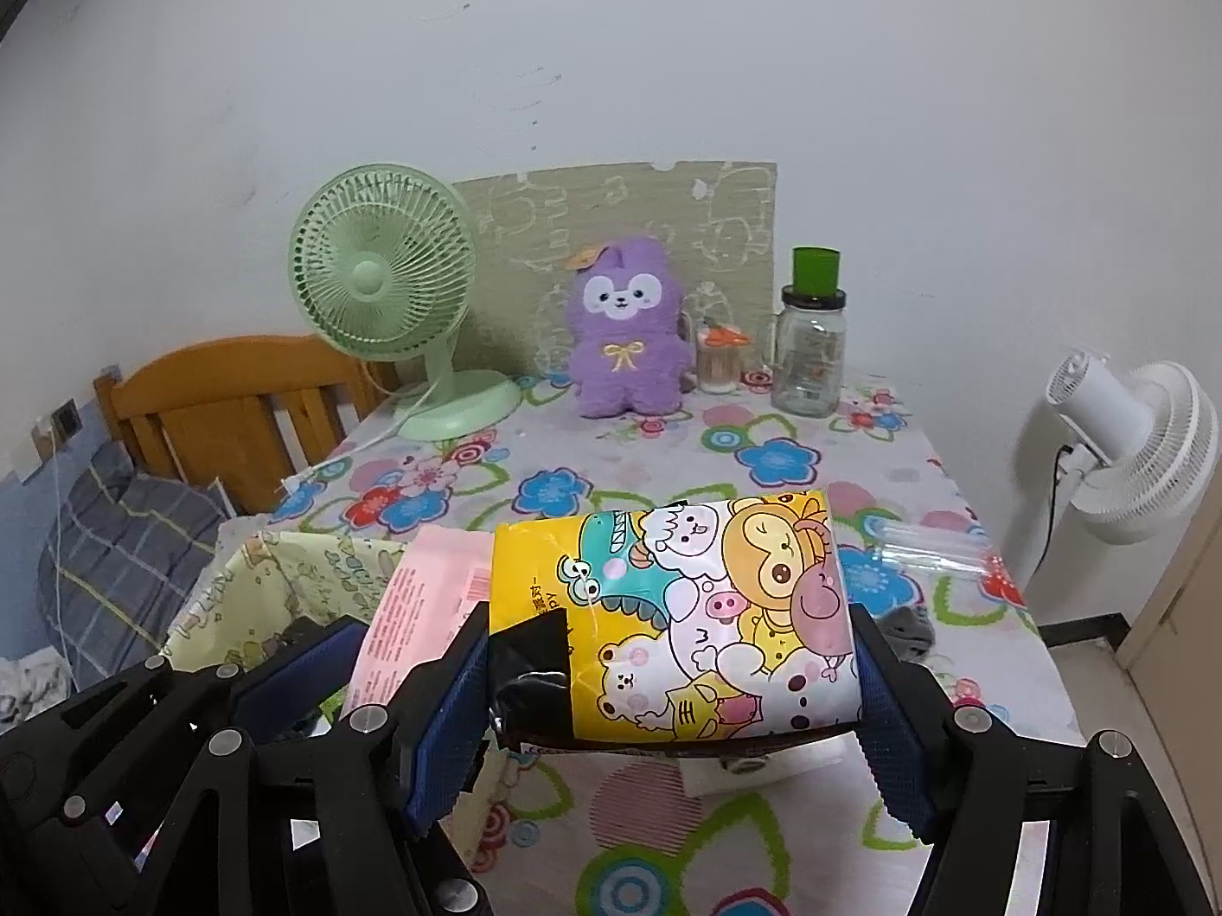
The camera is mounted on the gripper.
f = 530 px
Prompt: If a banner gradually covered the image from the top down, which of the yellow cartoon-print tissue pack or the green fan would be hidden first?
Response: the green fan

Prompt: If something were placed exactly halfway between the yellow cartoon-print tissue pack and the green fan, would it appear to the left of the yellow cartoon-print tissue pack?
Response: yes

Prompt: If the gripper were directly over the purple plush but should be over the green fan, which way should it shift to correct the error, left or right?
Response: left

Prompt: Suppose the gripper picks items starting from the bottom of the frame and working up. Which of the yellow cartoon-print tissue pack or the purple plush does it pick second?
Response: the purple plush

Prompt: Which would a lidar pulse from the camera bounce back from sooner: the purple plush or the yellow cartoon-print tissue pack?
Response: the yellow cartoon-print tissue pack

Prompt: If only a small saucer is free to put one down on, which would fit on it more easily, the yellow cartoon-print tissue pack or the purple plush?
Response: the yellow cartoon-print tissue pack

